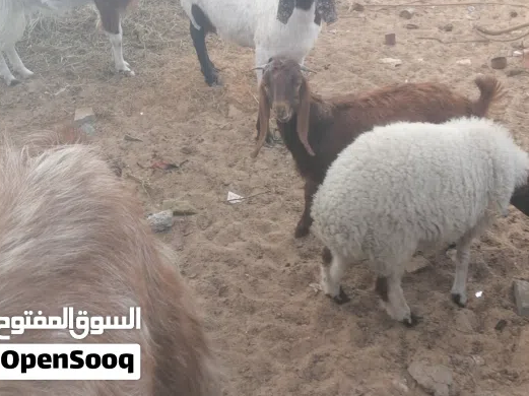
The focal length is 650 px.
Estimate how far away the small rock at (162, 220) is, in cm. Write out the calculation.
Edge pixels: (147, 220), (174, 220)
True span ~ 9.6 cm
Span in the image = 174 - 147 = 27 px
Distance from the camera = focal length * true span / span in the image = 650 * 9.6 / 27 = 231.1 cm
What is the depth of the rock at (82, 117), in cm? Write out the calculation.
Edge pixels: (73, 116), (94, 116)
True span ~ 9.7 cm
Span in the image = 94 - 73 = 21 px
Distance from the camera = focal length * true span / span in the image = 650 * 9.7 / 21 = 300.2 cm
